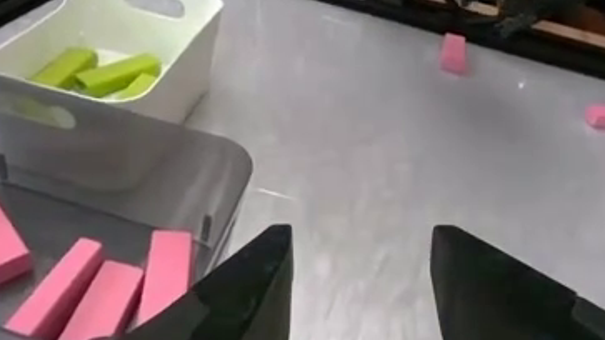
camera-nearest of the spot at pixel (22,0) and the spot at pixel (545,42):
the spot at pixel (22,0)
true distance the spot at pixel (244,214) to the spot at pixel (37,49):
0.22 m
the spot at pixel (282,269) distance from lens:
0.09 m
